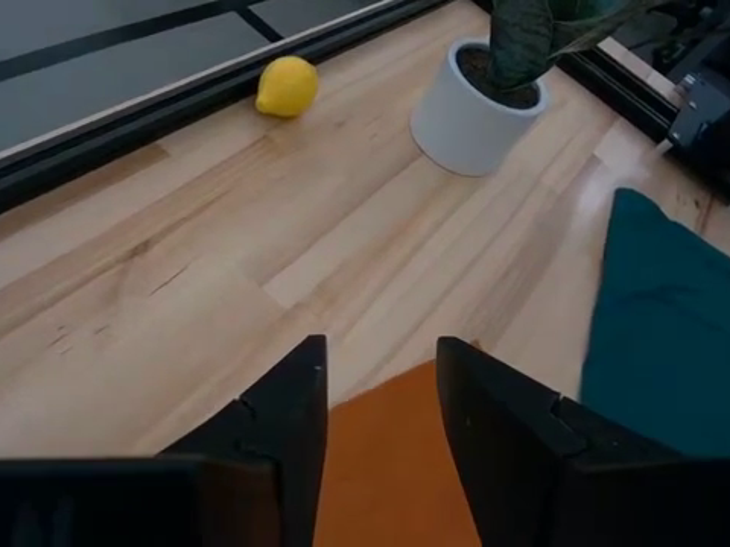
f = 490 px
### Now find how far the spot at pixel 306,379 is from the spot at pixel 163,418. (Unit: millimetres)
It's about 203 mm.

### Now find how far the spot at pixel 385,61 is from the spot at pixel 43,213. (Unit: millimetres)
It's about 354 mm.

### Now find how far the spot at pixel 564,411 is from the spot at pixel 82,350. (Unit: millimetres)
It's about 256 mm.

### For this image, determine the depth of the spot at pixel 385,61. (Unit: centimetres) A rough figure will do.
The depth is 50 cm.

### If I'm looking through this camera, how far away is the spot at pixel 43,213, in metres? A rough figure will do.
Somewhere near 0.28 m.

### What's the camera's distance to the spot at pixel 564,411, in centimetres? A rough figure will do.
Looks like 7 cm.

